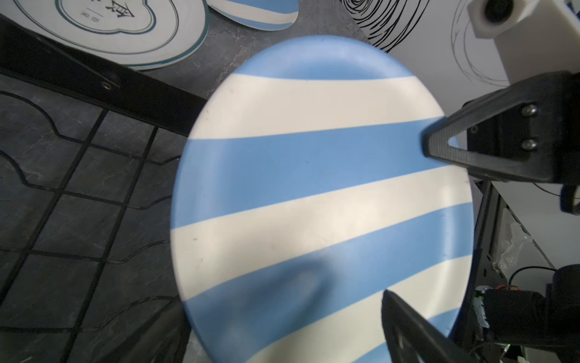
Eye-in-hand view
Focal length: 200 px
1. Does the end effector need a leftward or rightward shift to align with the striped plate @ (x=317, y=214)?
The striped plate @ (x=317, y=214)? right.
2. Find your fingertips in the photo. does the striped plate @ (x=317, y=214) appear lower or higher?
In the photo, the striped plate @ (x=317, y=214) appears higher than the fingertips.
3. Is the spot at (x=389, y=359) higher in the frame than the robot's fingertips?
No.
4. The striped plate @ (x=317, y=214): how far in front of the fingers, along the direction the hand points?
About 3.3 centimeters, forward only.
